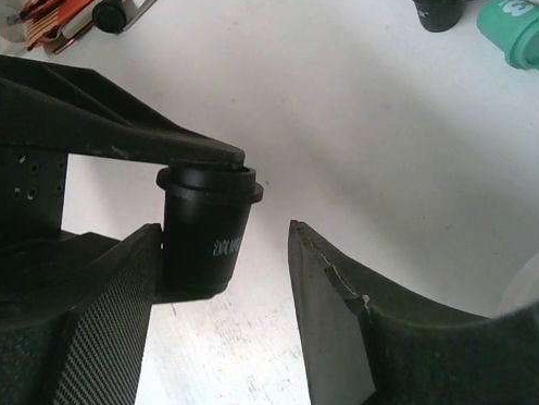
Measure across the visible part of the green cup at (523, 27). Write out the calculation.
Physical span ≈ 3.5 cm
Endpoints: (515, 66), (530, 1)
Span in the image = √((530 − 515)² + (66 − 1)²) = 67 px
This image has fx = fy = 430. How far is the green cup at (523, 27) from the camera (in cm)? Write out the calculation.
Depth = focal length × physical span / span in the image = 430 × 3.5 / 67 = 22.5 cm
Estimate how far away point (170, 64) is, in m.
0.407
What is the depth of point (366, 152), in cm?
27.8
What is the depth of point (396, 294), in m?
0.083
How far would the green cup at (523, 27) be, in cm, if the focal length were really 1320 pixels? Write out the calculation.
Depth = focal length × physical span / span in the image = 1320 × 3.5 / 67 = 69.0 cm
